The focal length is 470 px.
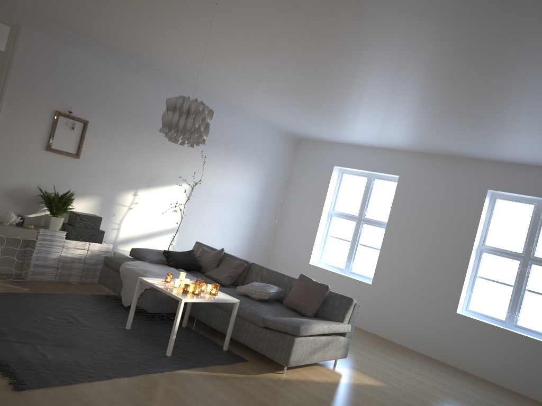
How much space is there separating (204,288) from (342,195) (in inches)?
163

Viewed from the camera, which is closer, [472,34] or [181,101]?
[472,34]

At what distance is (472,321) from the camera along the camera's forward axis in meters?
6.17

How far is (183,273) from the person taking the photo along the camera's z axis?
4.42m

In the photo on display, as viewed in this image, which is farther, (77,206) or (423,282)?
(423,282)

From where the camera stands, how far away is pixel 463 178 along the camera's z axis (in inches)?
257

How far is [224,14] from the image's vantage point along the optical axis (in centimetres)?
359

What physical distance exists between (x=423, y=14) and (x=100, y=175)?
4.36m

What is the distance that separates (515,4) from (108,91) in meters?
4.63

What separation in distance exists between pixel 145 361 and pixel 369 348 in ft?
10.8

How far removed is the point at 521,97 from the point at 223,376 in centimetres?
330

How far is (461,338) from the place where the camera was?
20.4 ft

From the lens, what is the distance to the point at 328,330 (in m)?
4.49

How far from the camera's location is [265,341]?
4363mm

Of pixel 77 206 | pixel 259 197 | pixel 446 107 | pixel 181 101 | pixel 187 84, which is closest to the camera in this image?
pixel 181 101

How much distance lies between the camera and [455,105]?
14.3 ft

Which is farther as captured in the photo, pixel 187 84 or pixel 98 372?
pixel 187 84

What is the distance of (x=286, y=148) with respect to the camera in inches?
329

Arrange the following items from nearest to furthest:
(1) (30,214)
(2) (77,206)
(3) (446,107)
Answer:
(3) (446,107), (1) (30,214), (2) (77,206)

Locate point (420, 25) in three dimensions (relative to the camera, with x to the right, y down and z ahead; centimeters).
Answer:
(94, -117, 296)

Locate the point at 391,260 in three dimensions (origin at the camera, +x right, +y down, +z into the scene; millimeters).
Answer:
(1801, 748, 7019)

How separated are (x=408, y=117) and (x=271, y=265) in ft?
13.5

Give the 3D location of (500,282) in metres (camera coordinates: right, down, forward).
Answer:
(3.05, 0.96, 6.25)
